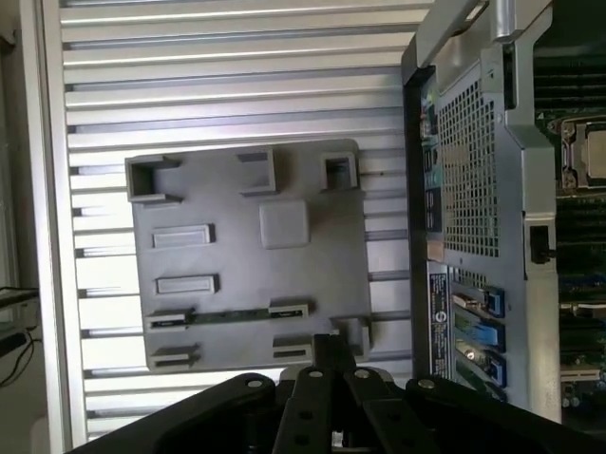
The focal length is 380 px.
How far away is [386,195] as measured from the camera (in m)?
0.361

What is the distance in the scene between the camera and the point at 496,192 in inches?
8.58

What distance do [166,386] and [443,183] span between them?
0.316 metres

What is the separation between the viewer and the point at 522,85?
206 millimetres

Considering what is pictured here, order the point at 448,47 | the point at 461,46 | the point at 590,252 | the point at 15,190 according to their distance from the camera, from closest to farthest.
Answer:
the point at 461,46 < the point at 448,47 < the point at 590,252 < the point at 15,190

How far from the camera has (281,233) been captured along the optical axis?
216 mm

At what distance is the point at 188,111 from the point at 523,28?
28.1cm

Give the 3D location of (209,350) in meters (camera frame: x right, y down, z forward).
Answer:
(-0.089, 0.118, 0.353)

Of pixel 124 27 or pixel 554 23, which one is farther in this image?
pixel 124 27

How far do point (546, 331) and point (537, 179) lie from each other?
0.079 m

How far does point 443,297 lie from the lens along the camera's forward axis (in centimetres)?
34.2

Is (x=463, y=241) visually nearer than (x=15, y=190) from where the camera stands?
Yes

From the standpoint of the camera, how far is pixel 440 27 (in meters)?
0.256

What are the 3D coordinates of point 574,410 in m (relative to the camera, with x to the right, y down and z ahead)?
(0.248, 0.168, 0.337)

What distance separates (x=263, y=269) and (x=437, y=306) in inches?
6.48

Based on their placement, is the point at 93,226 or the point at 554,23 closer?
the point at 554,23

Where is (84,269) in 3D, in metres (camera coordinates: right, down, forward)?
(-0.213, 0.041, 0.361)

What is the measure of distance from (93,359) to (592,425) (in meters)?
0.463

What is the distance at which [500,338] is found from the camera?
0.216 m

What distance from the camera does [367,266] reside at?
35.8cm

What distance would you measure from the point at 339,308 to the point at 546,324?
0.626 feet

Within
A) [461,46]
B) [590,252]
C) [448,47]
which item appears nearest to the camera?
[461,46]

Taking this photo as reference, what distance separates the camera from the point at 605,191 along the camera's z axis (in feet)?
1.107
